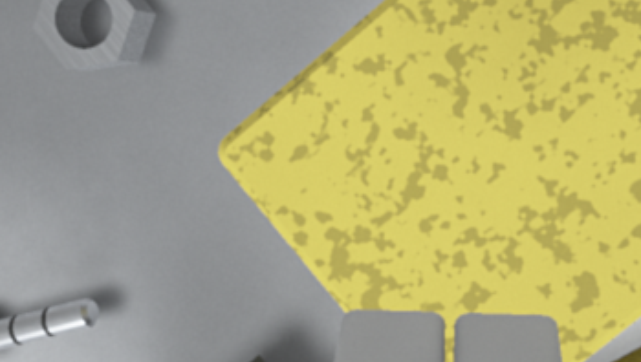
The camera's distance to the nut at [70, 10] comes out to 18.7 cm.
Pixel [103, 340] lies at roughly 19.9 cm from the camera.
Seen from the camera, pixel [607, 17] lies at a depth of 13.5 cm.
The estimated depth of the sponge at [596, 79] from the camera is 13.6 cm.
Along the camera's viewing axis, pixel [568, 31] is 13.7 cm out.
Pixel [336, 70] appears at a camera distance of 14.7 cm.
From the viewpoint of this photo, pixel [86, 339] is 20.0 cm away.
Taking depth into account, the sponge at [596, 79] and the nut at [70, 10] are 11.3 cm apart.
